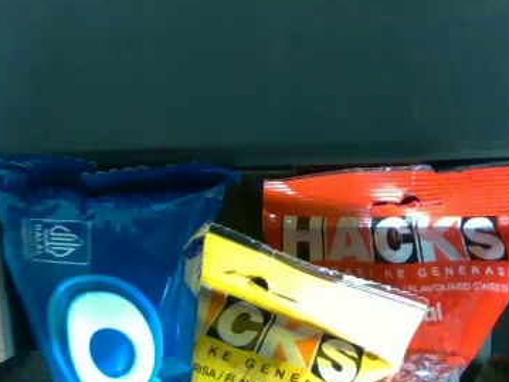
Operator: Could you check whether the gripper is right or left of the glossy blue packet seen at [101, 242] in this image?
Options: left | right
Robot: right
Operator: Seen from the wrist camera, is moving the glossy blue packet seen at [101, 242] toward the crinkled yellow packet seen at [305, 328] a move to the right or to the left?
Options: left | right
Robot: right
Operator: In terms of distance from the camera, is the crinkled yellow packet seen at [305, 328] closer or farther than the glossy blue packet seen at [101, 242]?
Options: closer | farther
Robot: farther
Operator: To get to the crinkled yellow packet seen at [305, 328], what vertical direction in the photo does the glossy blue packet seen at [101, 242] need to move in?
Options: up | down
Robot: down
